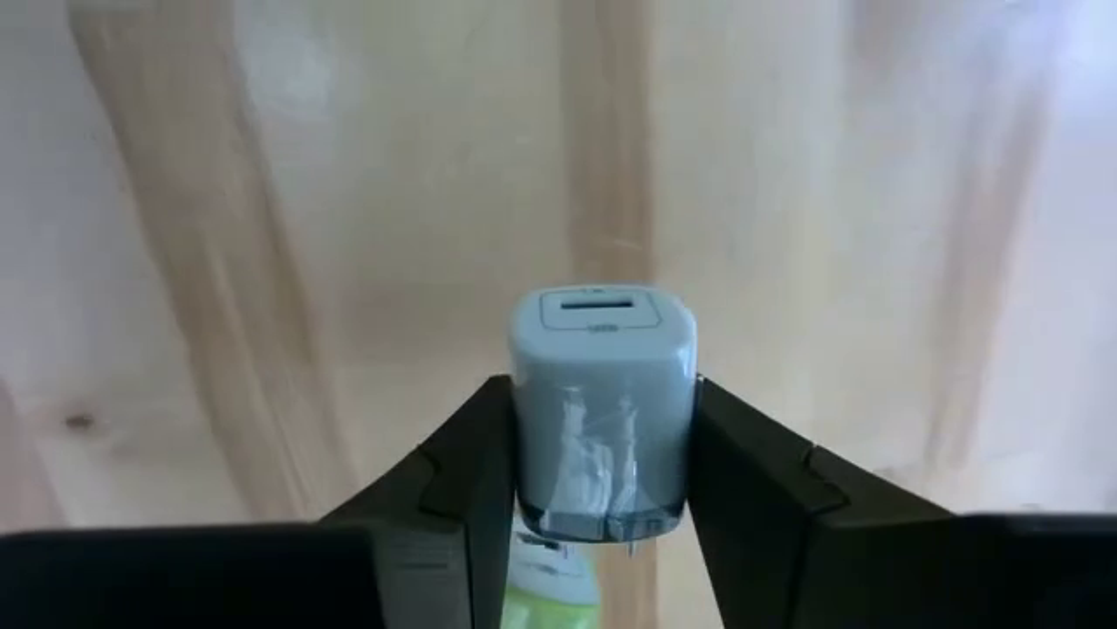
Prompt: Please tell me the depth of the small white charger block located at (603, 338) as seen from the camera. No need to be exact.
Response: Maybe 9 cm.

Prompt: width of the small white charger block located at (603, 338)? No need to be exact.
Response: Just about 3 cm.

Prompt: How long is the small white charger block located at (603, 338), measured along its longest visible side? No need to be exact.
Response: I'd say 4 cm.

